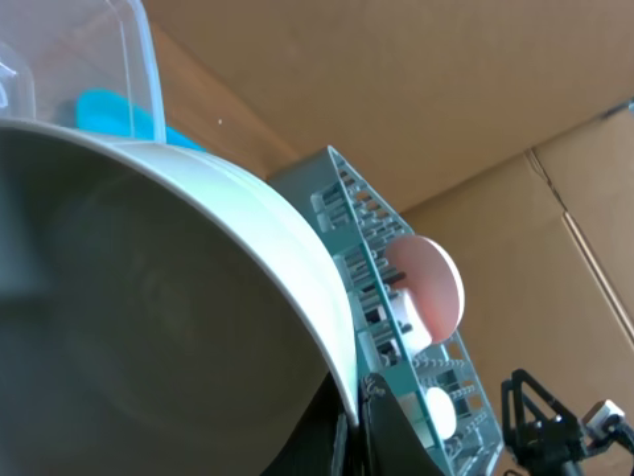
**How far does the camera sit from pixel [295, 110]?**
74.4 cm

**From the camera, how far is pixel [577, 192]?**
102.3 cm

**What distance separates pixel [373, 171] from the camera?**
97.3 cm

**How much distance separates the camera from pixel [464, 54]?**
72.1 cm

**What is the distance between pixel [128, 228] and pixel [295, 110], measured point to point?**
65.3 cm

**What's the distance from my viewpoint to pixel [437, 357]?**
91.0 cm

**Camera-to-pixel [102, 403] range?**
14.2 cm

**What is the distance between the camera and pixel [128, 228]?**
12.8 cm

